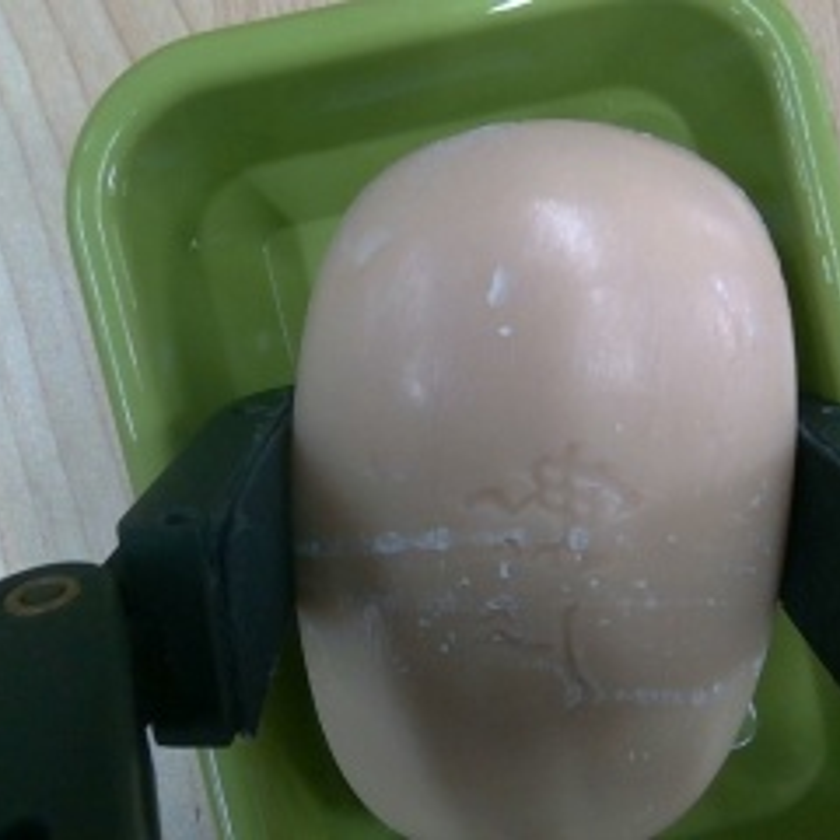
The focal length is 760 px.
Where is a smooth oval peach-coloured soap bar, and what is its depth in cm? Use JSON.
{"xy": [544, 411], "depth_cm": 7.3}
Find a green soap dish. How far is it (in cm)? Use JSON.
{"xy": [257, 120], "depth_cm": 10.1}
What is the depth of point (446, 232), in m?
0.074
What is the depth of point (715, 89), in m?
0.100
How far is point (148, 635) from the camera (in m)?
0.068
